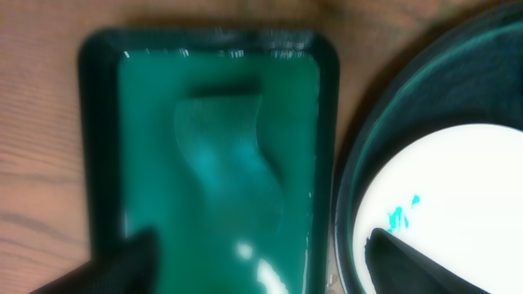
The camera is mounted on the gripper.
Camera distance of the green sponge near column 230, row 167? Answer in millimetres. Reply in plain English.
In this image, the depth of the green sponge near column 230, row 167 is roughly 213mm.
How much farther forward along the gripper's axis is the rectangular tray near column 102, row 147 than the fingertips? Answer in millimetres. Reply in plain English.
Projected onto the approach axis, the distance from the fingertips to the rectangular tray near column 102, row 147 comes to 127mm.
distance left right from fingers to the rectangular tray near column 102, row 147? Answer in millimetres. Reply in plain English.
To line the gripper up with the rectangular tray near column 102, row 147, it needs to move 134mm left.
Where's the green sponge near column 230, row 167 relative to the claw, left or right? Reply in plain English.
Horizontally, the green sponge near column 230, row 167 is offset from the gripper to the left.
